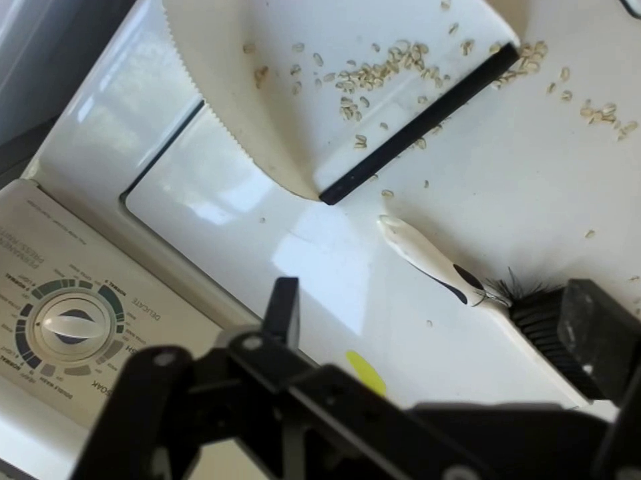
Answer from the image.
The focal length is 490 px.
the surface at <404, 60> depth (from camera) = 36.6 cm
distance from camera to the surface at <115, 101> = 44.7 cm
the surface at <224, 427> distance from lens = 11.6 cm
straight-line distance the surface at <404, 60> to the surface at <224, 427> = 31.9 cm
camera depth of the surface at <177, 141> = 45.7 cm
